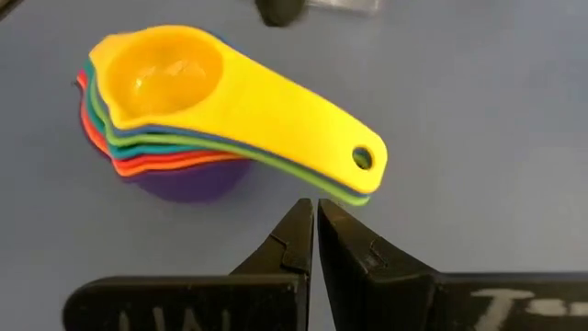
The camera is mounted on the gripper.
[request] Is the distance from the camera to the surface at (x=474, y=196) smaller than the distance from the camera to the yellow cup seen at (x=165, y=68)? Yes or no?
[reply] no
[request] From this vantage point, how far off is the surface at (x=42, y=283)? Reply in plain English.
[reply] Roughly 14.7 centimeters from the viewpoint.
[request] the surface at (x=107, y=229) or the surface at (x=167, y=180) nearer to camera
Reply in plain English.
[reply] It looks like the surface at (x=167, y=180) is nearer.
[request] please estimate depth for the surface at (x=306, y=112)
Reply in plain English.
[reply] 12.6 centimeters or so.
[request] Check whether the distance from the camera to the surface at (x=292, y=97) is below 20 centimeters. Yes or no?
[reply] yes
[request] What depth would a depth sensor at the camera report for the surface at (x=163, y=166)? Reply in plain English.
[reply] 12.4 centimeters or so.
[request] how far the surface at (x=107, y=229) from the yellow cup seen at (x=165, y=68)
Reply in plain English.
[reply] The distance is about 9.2 centimeters.
